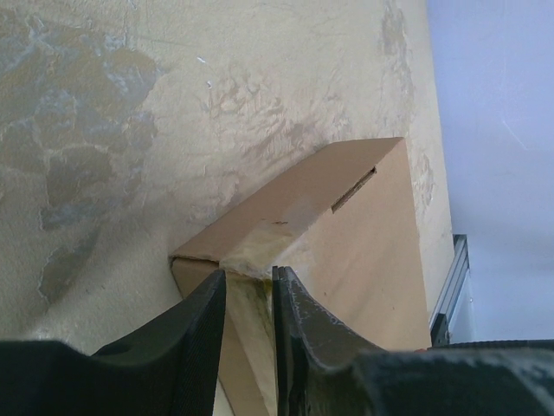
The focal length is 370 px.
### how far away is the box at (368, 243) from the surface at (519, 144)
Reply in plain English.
50.5 centimeters

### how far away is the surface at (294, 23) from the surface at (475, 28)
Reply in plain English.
41.4 centimeters

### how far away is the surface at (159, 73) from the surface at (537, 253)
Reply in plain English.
71.4 centimeters

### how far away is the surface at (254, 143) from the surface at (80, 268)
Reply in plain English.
12.7 centimeters

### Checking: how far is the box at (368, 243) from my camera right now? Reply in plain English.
That's 22.4 centimeters.

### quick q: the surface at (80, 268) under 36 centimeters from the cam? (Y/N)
Y.

